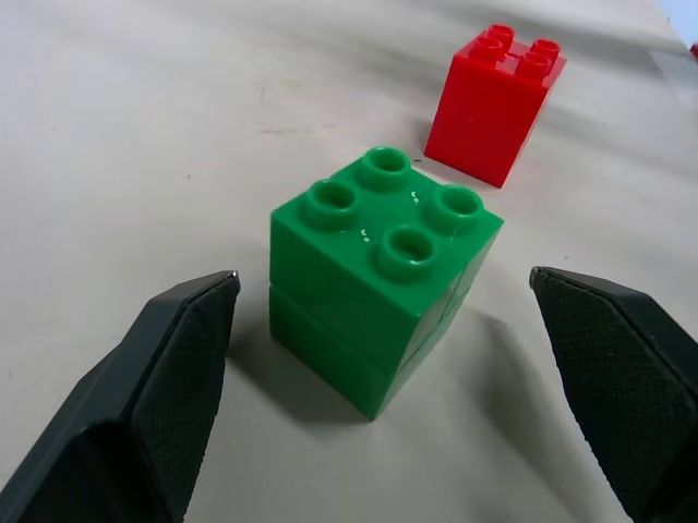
pixel (441, 500) depth value - 8 centimeters
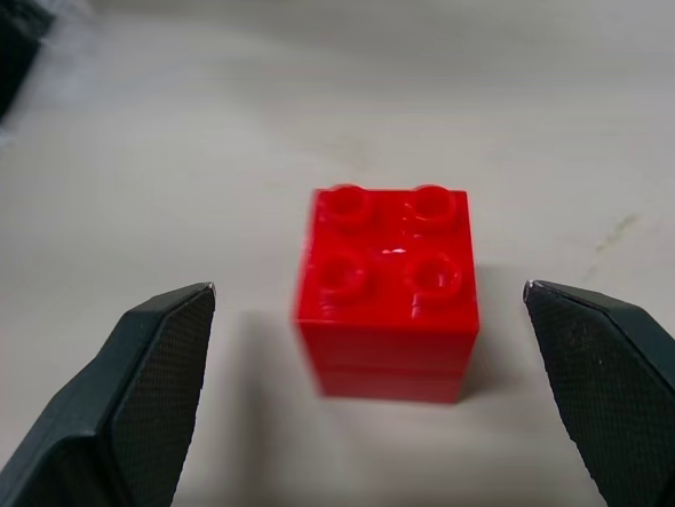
pixel (331, 204) depth value - 9 centimeters
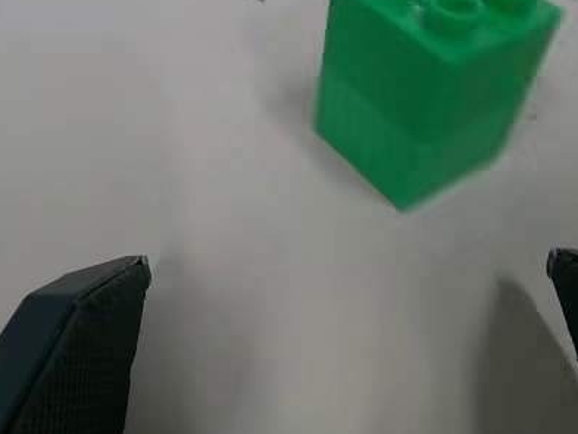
pixel (422, 197) depth value - 12 centimeters
